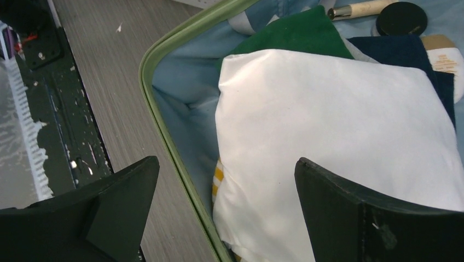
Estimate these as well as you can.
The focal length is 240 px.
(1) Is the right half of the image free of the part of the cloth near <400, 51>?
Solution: No.
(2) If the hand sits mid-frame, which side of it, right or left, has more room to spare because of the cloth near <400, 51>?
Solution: Left.
